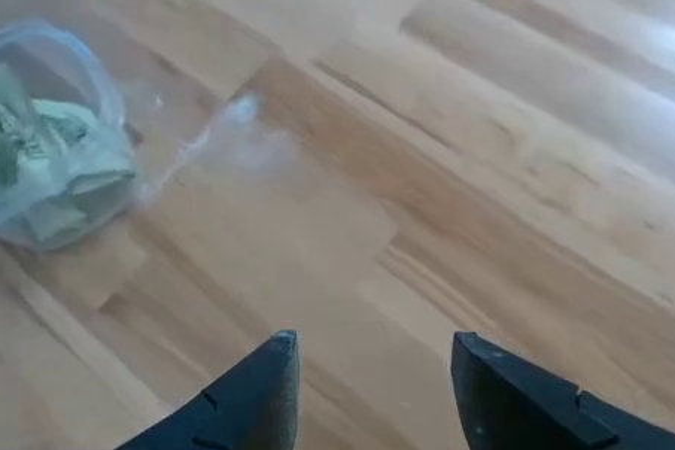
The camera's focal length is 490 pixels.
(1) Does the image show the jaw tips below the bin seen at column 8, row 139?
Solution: Yes.
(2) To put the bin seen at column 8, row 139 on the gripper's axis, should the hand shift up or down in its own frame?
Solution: The gripper should go up.
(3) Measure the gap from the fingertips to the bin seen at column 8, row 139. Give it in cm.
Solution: Around 20.1cm to the bin seen at column 8, row 139.
